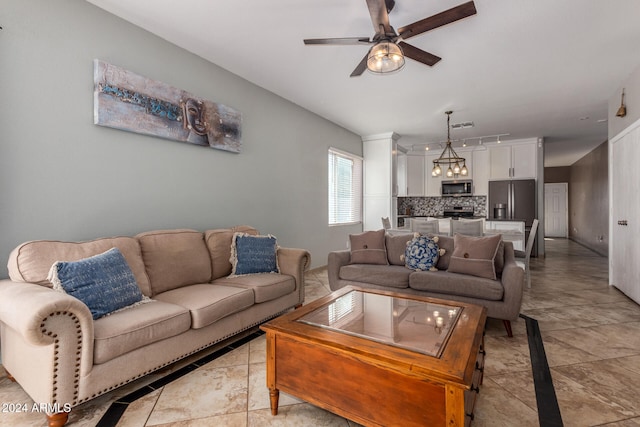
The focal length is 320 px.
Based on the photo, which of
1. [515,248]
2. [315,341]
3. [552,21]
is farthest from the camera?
[515,248]

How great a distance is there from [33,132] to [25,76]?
38cm

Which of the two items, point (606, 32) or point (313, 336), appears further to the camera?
point (606, 32)

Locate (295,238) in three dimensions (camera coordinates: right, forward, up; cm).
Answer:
(-37, 475, -38)

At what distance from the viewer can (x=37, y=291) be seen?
5.46 ft

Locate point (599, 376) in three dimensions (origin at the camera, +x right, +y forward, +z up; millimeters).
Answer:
(1864, 2107, -1087)

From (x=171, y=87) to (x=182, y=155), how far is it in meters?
0.63

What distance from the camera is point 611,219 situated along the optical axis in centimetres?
441

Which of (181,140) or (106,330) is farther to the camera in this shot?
(181,140)

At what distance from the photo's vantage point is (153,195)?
2.91m

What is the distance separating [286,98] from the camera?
450 cm

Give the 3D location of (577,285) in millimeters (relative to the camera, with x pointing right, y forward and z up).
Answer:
(3680, 4516, -1029)

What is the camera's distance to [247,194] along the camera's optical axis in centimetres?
393

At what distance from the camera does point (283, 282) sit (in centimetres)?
302

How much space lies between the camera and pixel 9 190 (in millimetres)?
2096

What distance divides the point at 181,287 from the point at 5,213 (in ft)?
4.12

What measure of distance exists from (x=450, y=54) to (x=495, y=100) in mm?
1766

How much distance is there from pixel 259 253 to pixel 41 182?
69.4 inches

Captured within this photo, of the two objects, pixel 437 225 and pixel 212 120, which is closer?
pixel 212 120

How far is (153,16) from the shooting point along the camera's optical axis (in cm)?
264

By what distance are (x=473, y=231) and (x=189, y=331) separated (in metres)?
3.39

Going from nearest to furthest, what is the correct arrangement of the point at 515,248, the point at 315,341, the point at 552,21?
the point at 315,341 → the point at 552,21 → the point at 515,248

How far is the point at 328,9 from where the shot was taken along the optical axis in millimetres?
2504
